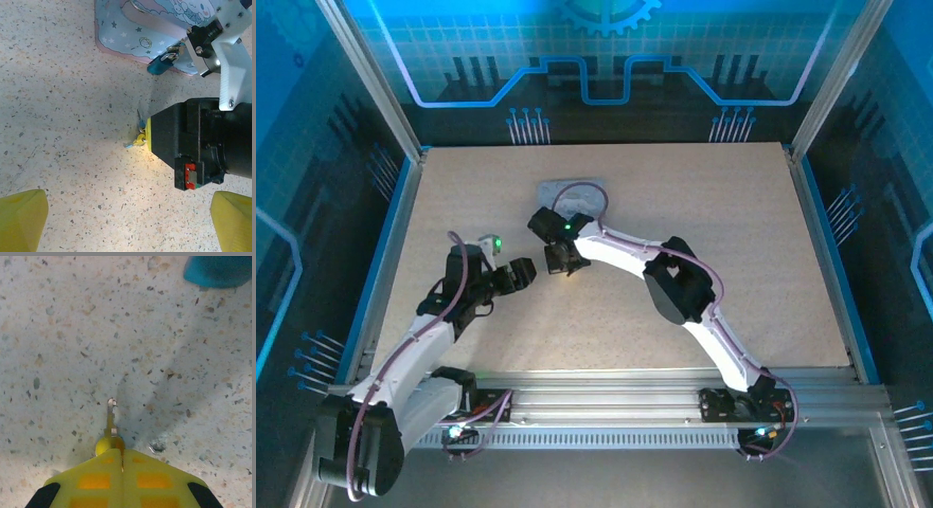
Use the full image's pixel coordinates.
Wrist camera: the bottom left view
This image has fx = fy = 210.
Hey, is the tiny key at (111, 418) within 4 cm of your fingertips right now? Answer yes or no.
yes

